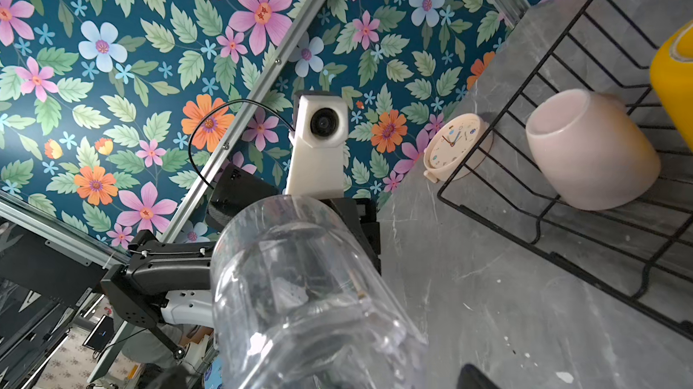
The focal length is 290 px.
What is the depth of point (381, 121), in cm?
73.5
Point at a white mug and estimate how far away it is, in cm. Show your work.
Location: (596, 157)
Endpoints: (553, 96), (627, 202)
Span in pixels = √((627 - 553)² + (202 - 96)²) = 129 px
Real span ≈ 12.1 cm
Distance = focal length × real span / span in pixels = 290 × 12.1 / 129 = 27.2 cm
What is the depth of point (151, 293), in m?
0.41
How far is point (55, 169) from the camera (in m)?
0.64
